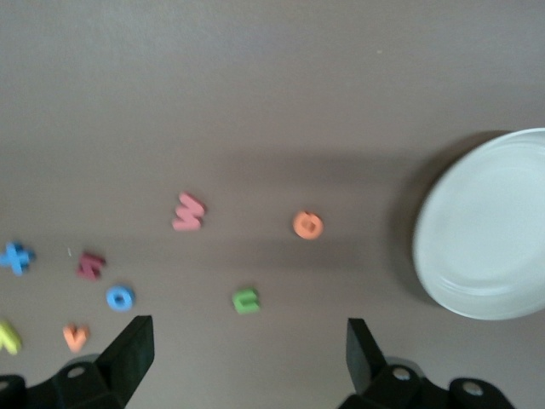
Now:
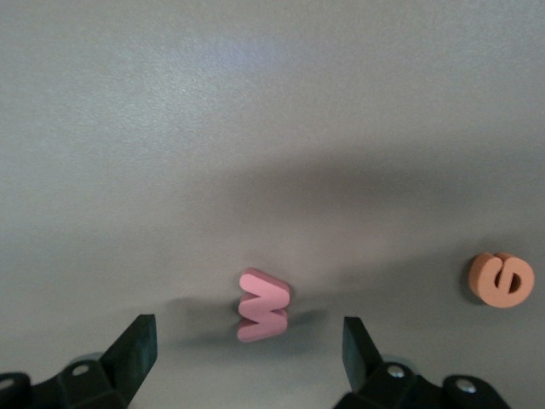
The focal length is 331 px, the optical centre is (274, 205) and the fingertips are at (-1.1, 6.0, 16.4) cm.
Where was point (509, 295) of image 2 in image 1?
[311, 233]
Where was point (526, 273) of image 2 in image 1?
[318, 222]
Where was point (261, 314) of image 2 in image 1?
[187, 217]
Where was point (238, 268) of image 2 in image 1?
[179, 190]
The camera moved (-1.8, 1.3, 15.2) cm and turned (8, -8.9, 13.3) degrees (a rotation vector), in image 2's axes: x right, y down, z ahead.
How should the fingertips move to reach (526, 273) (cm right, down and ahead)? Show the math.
Match in image 1: (318, 222)
Lens distortion: small
Without the rotation = (318, 222) rotated by (-8, 8.9, -13.3) degrees = (381, 253)
Disparity in x = 381 - 526 = -145 px
Pixels from centre = 381 - 274 = 107 px
Depth = (focal length × move right - pixels from centre × move ahead) / disparity = (331 × (-1.8) - 107 × 15.2) / (-145) = (-595.8 - 1626.4) / (-145) = -2222.2 / (-145) = 15.3 cm
Right of the camera ≈ 11.8 cm
Down from the camera ≈ 3.2 cm
Offset = (right, down, depth) - fingertips = (11.8, 3.2, 15.3) - (-1.1, 6.0, 16.4) = (12.9, -2.8, -1.1) cm
Is that point where the fingertips would close? no
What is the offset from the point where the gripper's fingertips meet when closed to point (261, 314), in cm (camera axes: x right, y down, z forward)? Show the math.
Match in image 1: (187, 217)
Lens distortion: small
Without the rotation = (187, 217) rotated by (-8, 8.9, -13.3) degrees = (249, 276)
Disparity in y = 276 - 314 = -38 px
Pixels from centre = 276 - 205 = 71 px
Depth = (focal length × move down - pixels from centre × move ahead) / disparity = (331 × 1.3 - 71 × 15.2) / (-38) = (430.3 - 1079.2) / (-38) = -648.9 / (-38) = 17.1 cm
Right of the camera = (x - centre x) × depth / focal length = (261 - 274) × 17.1 / 331 = -0.7 cm
Down from the camera = (y - centre y) × depth / focal length = (314 - 205) × 17.1 / 331 = 5.6 cm
Offset = (right, down, depth) - fingertips = (-0.7, 5.6, 17.1) - (-1.1, 6.0, 16.4) = (0.4, -0.4, 0.7) cm
Is that point where the fingertips would close? maybe
